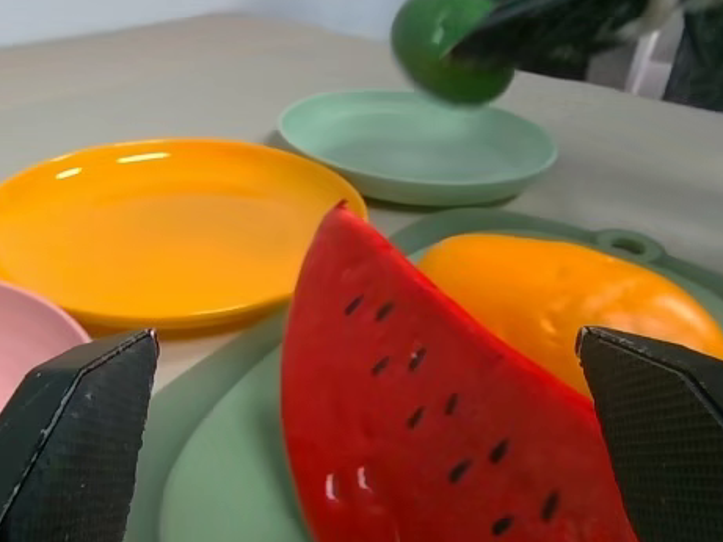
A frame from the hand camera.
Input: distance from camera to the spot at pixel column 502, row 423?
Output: approx. 5.4 in
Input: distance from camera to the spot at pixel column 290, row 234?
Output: approx. 13.0 in
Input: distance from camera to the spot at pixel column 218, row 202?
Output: approx. 14.0 in
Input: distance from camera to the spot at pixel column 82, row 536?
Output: approx. 2.6 in
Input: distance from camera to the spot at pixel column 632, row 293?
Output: approx. 8.1 in
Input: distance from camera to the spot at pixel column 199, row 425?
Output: approx. 7.9 in
